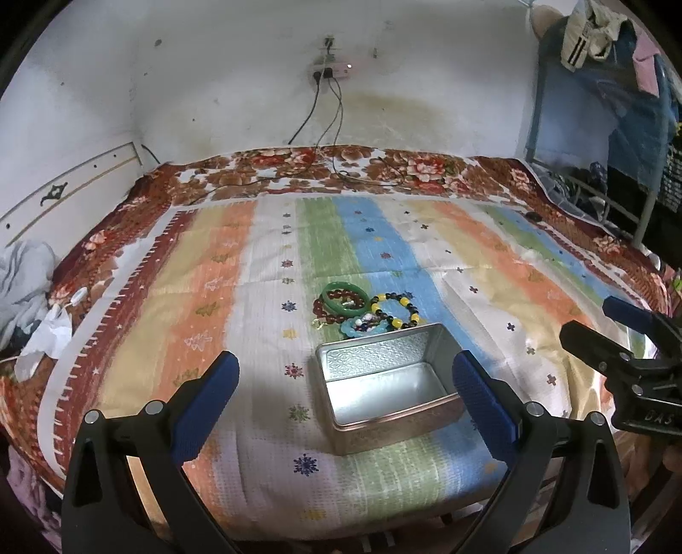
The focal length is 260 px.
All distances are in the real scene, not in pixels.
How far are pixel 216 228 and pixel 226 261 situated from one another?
0.164 metres

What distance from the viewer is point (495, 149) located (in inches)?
45.55

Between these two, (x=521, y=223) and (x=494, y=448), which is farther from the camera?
(x=521, y=223)

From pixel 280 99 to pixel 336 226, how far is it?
78.1 cm

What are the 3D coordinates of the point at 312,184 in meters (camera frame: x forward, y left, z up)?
(0.868, 0.117, 0.339)

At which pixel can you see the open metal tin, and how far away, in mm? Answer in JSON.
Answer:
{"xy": [386, 382], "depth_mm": 285}

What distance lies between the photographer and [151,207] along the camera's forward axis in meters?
0.680

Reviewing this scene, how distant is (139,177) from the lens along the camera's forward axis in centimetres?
84.5

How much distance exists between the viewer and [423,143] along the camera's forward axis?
44.24 inches

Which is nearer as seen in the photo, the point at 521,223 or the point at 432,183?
the point at 521,223

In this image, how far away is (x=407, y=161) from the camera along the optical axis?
1017 millimetres

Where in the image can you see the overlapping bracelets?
(365, 310)

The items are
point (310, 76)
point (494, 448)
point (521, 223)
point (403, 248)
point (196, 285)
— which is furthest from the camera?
point (310, 76)

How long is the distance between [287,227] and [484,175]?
99.5cm

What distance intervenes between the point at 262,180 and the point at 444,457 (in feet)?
3.092

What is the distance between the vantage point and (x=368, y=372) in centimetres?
28.9

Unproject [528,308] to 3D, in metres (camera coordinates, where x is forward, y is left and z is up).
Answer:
(0.395, -0.336, -0.050)

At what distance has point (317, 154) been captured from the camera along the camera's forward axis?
1030 millimetres

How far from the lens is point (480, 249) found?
1.846ft
